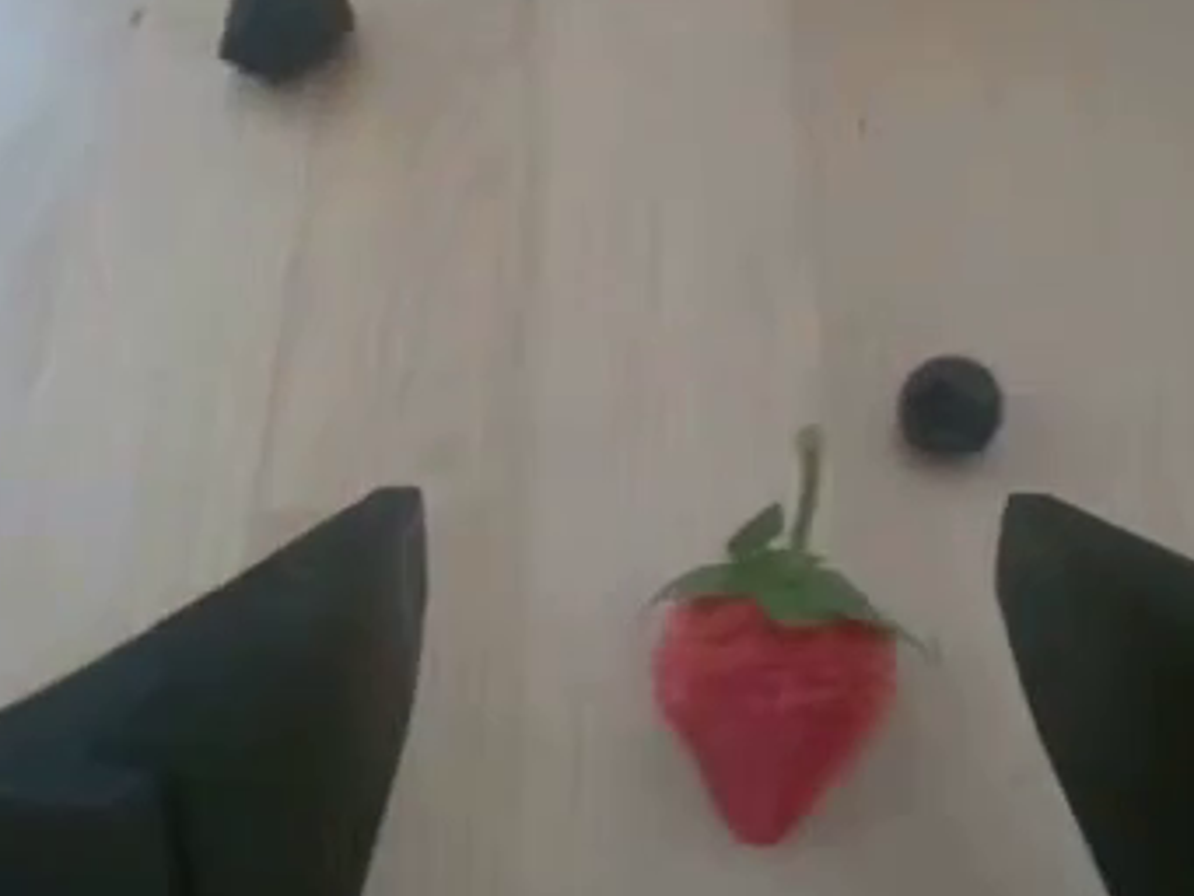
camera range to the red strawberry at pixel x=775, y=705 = 134 millimeters.
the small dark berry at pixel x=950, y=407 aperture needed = 15 millimeters.
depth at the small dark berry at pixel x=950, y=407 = 165 millimeters.
